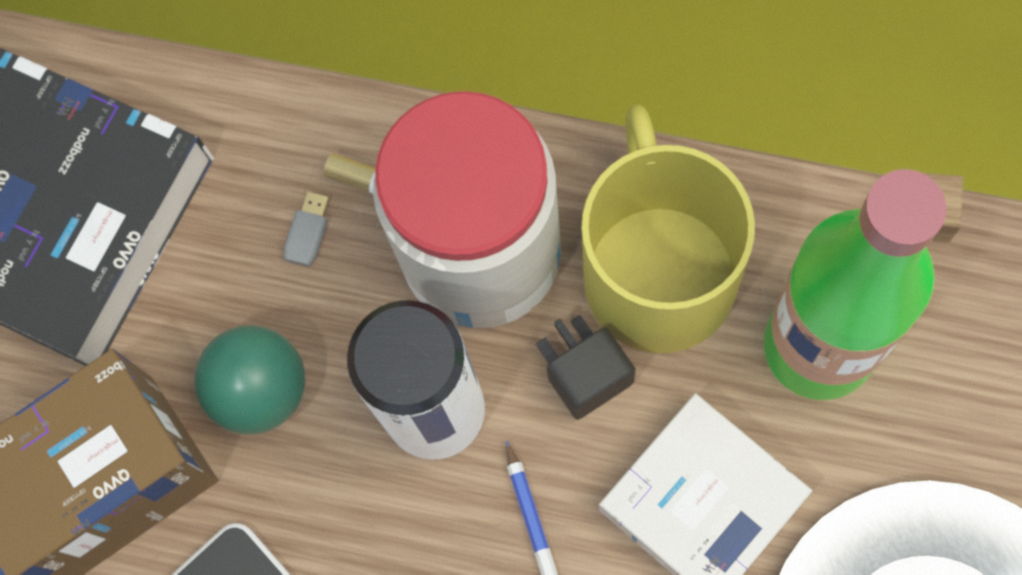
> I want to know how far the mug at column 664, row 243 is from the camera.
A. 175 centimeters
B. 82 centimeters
B. 82 centimeters
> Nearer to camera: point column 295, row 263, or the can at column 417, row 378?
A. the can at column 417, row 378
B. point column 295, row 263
A. the can at column 417, row 378
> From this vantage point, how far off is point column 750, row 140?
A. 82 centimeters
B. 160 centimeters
B. 160 centimeters
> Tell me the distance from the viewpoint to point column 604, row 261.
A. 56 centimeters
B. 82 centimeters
B. 82 centimeters
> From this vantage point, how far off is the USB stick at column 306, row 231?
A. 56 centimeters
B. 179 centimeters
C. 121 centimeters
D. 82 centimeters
D. 82 centimeters
